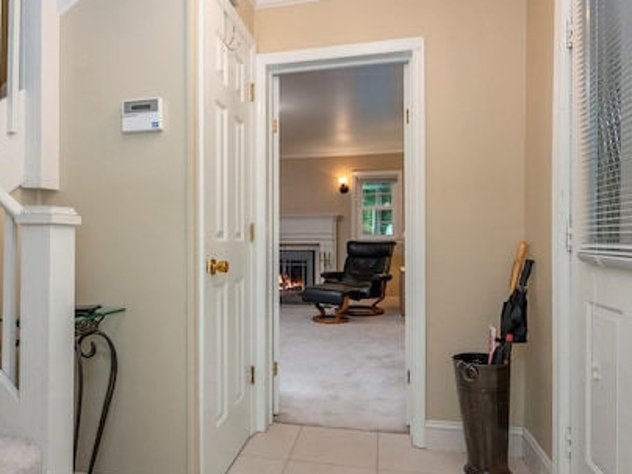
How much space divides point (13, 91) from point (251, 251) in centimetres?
131

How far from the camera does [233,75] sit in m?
2.17

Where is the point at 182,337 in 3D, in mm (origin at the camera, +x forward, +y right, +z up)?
(1671, -511, -377)

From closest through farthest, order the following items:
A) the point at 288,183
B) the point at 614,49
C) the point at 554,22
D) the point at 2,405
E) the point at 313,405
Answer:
1. the point at 2,405
2. the point at 614,49
3. the point at 554,22
4. the point at 313,405
5. the point at 288,183

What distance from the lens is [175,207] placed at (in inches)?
65.4

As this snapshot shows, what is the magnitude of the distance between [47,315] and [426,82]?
2048 mm

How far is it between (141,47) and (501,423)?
217cm

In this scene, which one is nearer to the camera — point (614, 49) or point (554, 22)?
point (614, 49)

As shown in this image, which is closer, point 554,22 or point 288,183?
point 554,22

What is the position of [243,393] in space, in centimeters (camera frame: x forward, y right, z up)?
(231, -38, -80)

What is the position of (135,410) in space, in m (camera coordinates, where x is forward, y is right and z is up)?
(1.69, -0.70, -0.67)

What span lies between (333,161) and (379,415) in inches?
220

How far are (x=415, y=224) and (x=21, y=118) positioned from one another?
73.5 inches

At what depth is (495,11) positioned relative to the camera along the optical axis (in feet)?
7.68

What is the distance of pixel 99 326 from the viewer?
170 centimetres

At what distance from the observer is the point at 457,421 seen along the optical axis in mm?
2393

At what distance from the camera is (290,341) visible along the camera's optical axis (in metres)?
4.72

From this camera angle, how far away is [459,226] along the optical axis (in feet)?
7.85

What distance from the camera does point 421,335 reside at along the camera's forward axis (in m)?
2.42

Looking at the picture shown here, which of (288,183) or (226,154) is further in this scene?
(288,183)

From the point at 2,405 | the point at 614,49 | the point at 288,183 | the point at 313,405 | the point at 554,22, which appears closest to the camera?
the point at 2,405

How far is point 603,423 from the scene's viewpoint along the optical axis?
5.27 ft

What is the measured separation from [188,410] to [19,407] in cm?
60
